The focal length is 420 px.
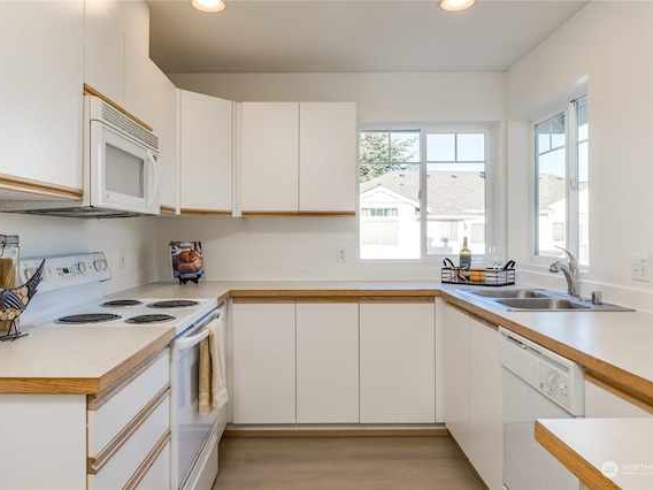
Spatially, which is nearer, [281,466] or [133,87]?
[133,87]

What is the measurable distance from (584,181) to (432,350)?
128 cm

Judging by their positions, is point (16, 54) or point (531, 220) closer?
point (16, 54)

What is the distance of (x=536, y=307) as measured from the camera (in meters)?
2.26

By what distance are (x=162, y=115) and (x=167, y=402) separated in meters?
1.51

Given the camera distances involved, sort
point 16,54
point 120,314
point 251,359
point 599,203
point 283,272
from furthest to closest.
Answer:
point 283,272
point 251,359
point 599,203
point 120,314
point 16,54

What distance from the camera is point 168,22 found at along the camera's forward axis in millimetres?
2280

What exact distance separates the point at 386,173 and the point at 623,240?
164 cm

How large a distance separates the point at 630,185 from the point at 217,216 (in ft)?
7.38

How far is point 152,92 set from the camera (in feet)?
6.88

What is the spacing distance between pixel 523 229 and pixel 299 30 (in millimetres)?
1991

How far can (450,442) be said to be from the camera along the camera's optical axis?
2556mm

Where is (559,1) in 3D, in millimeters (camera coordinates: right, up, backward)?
(1166, 1219, -2129)

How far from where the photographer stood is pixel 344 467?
227 cm

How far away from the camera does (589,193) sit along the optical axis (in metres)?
2.15

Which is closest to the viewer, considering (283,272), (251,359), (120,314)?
(120,314)

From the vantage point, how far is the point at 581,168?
2.40 metres

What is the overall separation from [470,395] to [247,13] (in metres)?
2.29

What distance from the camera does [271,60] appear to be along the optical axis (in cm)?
280

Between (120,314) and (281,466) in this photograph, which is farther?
(281,466)

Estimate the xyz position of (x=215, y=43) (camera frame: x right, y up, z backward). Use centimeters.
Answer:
(-67, 122, -254)

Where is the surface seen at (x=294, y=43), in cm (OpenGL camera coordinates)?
(-19, 123, -255)

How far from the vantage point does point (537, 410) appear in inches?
56.6
